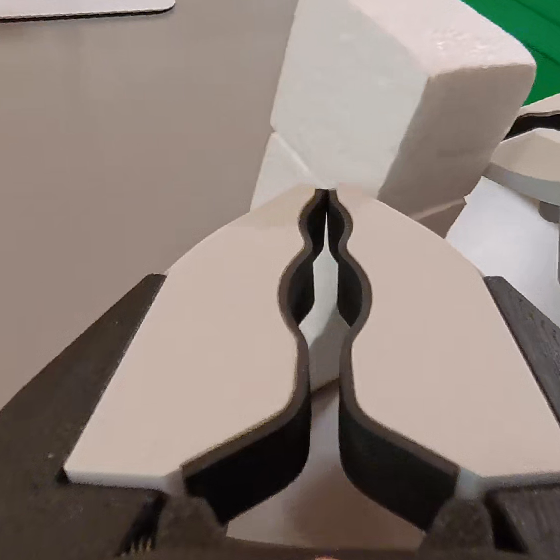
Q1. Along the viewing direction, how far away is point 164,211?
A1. 270 millimetres.

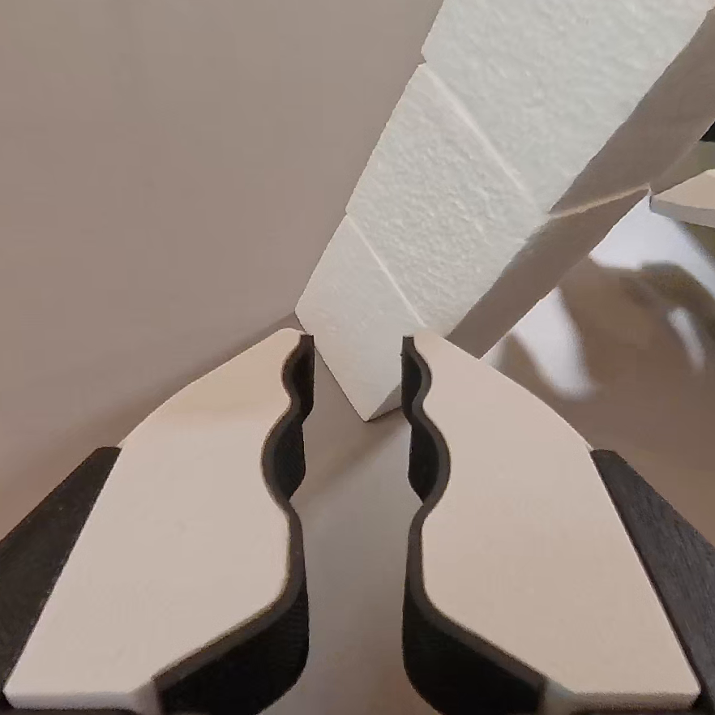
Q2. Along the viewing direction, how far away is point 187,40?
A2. 281 millimetres.

